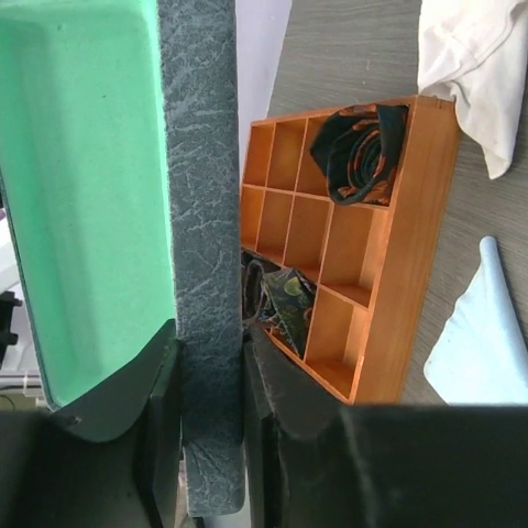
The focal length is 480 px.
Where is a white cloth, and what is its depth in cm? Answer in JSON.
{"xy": [474, 32], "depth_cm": 35.4}
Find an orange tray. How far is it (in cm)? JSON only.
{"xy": [361, 246], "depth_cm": 47.1}
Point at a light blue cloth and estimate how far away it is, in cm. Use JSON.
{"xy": [477, 367], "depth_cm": 34.2}
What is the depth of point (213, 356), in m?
0.11
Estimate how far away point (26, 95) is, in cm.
17.4
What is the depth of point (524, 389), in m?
0.30
